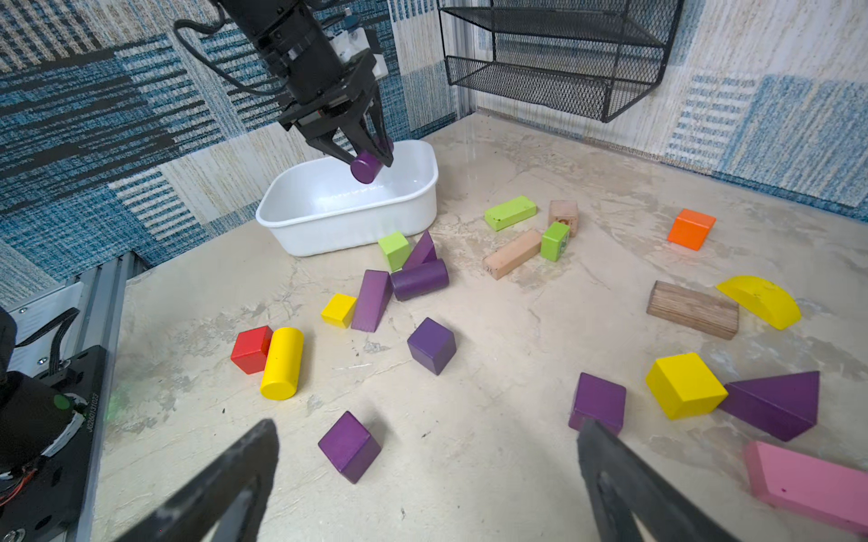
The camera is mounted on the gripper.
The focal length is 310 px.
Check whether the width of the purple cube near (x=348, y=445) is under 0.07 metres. Yes
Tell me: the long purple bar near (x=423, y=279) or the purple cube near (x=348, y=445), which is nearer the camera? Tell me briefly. Closer: the purple cube
